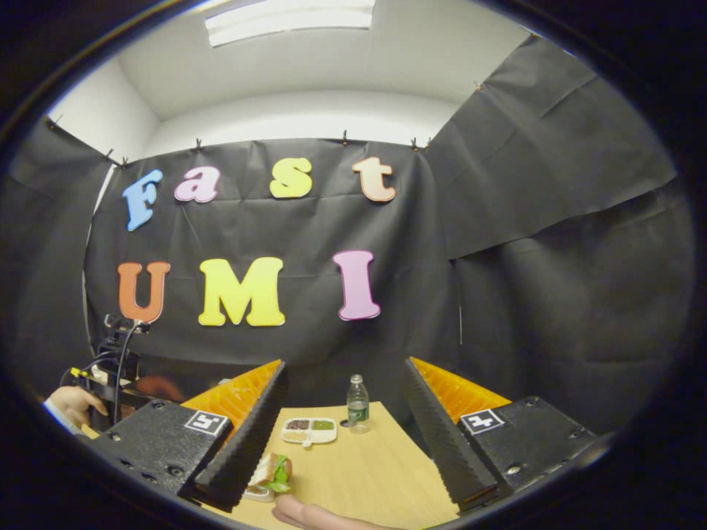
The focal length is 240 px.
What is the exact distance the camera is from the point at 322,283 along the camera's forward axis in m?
0.891

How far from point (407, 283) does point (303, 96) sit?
190.0 cm

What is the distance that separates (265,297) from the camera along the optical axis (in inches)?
33.25

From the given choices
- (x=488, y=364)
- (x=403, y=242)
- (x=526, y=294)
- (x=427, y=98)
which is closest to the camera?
(x=526, y=294)

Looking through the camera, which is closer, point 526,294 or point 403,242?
point 526,294

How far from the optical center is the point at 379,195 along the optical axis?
1019 millimetres

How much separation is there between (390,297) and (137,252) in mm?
1166

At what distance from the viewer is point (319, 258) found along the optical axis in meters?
0.916

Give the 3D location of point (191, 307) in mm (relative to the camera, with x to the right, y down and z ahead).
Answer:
(-641, 189, 769)

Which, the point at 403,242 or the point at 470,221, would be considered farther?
the point at 403,242

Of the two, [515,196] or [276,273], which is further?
[276,273]

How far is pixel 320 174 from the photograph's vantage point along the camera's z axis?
40.01 inches

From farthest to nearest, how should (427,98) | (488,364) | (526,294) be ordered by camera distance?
(427,98), (488,364), (526,294)

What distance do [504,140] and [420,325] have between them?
886 millimetres

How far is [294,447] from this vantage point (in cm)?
42.9

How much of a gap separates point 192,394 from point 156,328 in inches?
13.82

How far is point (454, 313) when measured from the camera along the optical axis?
931 millimetres

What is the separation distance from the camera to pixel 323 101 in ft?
4.873

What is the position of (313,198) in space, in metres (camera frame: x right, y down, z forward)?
(-0.171, -0.328, 0.977)

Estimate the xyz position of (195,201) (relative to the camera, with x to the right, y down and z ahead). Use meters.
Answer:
(-0.707, -0.333, 0.860)

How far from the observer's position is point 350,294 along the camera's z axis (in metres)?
0.892

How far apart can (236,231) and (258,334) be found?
481 millimetres

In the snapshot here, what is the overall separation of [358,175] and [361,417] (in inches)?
42.86
